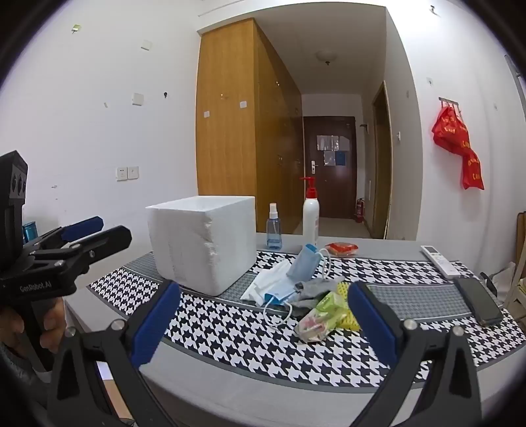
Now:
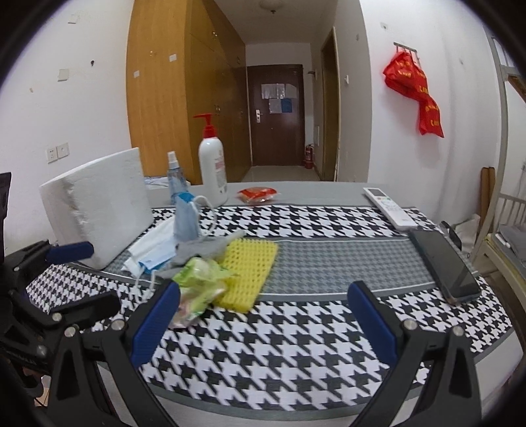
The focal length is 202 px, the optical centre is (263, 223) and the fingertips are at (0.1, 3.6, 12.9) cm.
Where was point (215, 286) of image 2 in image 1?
[343, 312]
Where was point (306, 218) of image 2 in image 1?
[382, 270]
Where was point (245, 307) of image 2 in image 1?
[358, 327]
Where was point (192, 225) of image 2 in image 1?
[312, 270]
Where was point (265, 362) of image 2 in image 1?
[376, 358]
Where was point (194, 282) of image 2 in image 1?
[332, 308]
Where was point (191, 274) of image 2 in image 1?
[331, 302]
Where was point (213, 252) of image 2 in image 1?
[334, 289]
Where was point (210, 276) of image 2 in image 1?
[342, 304]
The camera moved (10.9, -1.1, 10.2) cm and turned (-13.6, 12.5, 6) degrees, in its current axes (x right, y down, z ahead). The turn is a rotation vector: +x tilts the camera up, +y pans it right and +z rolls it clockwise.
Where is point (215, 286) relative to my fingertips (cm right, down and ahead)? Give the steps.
In image 1: (343, 312)
Lens distortion: too large to triangulate
Depth by eye ≈ 18.6 cm
Right of the camera ≈ -4.6 cm
Down from the camera ≈ 6.1 cm
From the fingertips = (right, down, depth) - fingertips = (-4.6, 6.1, 18.6) - (0.1, 3.6, 12.9) = (-4.7, 2.5, 5.7) cm
Between the fingers? no
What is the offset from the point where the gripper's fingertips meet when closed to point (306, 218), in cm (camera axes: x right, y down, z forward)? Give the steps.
In image 1: (382, 270)
Lens distortion: too large to triangulate
Depth by eye ≈ 35.8 cm
Right of the camera = (x - centre x) · depth / focal length = (306 - 263) · 35.8 / 202 = 7.6 cm
Down from the camera = (y - centre y) · depth / focal length = (218 - 223) · 35.8 / 202 = -0.9 cm
From the fingertips = (right, down, depth) - fingertips = (7.6, -0.9, 35.8) - (0.1, 3.6, 12.9) = (7.5, -4.5, 22.9) cm
Between the fingers? no
